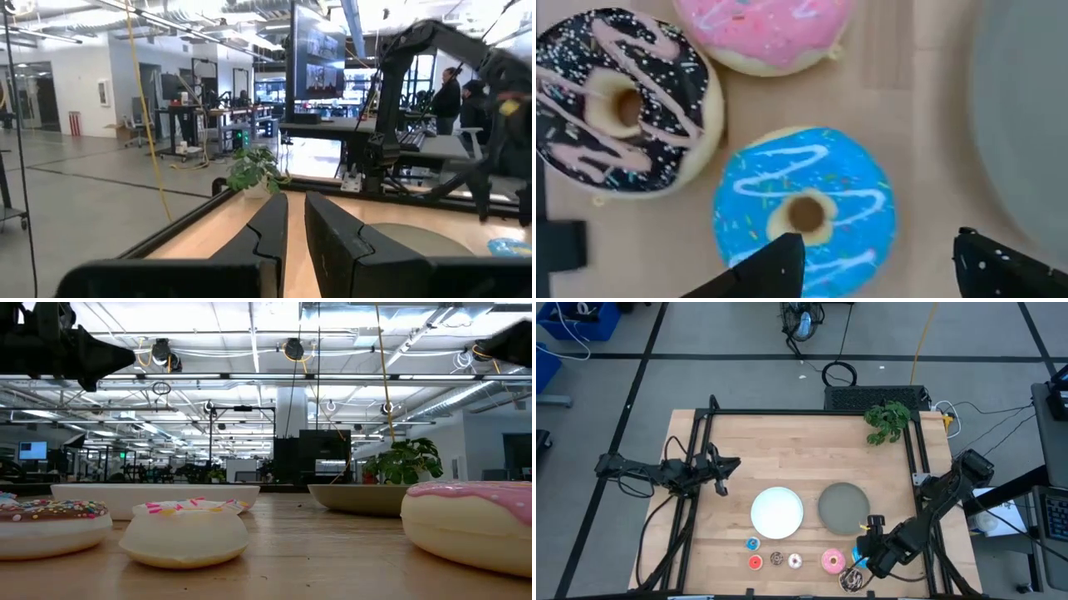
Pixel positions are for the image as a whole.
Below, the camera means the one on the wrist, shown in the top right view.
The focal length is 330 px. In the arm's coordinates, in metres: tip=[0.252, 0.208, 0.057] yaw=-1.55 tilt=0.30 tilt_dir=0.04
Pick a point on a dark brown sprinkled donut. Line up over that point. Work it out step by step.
Dark brown sprinkled donut: pixel (618, 102)
Spot straight below the gripper: (872, 223)
Gap right in the image: about -0.114 m
Gap up in the image: about 0.052 m
Image right, in the arm's axes = (cos(yaw), sin(yaw)) = (cos(-1.55), sin(-1.55)) = (0.021, -1.000)
Image up, in the arm's axes = (-sin(yaw), cos(yaw)) = (1.000, 0.021)
Move = gap right * image right + gap up * image up = -0.114 * (0.021, -1.000) + 0.052 * (1.000, 0.021) = (0.050, 0.115) m
Target = tip + move = (0.252, 0.208) + (0.050, 0.115) = (0.302, 0.323) m
Distance to move = sqrt(0.050^2 + 0.115^2) = 0.125 m
Lined up before the move (within 0.02 m)? 0.125 >= 0.02, so no
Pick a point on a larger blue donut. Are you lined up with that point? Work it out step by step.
Larger blue donut: pixel (805, 213)
Spot straight below the gripper: (872, 223)
Gap right in the image: about -0.028 m
Gap up in the image: about 0.004 m
Image right, in the arm's axes = (cos(yaw), sin(yaw)) = (cos(-1.55), sin(-1.55)) = (0.021, -1.000)
Image up, in the arm's axes = (-sin(yaw), cos(yaw)) = (1.000, 0.021)
Move = gap right * image right + gap up * image up = -0.028 * (0.021, -1.000) + 0.004 * (1.000, 0.021) = (0.003, 0.028) m
Target = tip + move = (0.252, 0.208) + (0.003, 0.028) = (0.255, 0.236) m
Distance to move = sqrt(0.003^2 + 0.028^2) = 0.028 m
Lined up (within 0.02 m)? 0.028 >= 0.02, so no
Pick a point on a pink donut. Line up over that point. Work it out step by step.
Pink donut: pixel (770, 30)
Spot straight below the gripper: (872, 223)
Gap right in the image: about -0.042 m
Gap up in the image: about 0.079 m
Image right, in the arm's axes = (cos(yaw), sin(yaw)) = (cos(-1.55), sin(-1.55)) = (0.021, -1.000)
Image up, in the arm's axes = (-sin(yaw), cos(yaw)) = (1.000, 0.021)
Move = gap right * image right + gap up * image up = -0.042 * (0.021, -1.000) + 0.079 * (1.000, 0.021) = (0.078, 0.044) m
Target = tip + move = (0.252, 0.208) + (0.078, 0.044) = (0.330, 0.252) m
Distance to move = sqrt(0.078^2 + 0.044^2) = 0.090 m
Lined up before the move (within 0.02 m)? 0.090 >= 0.02, so no
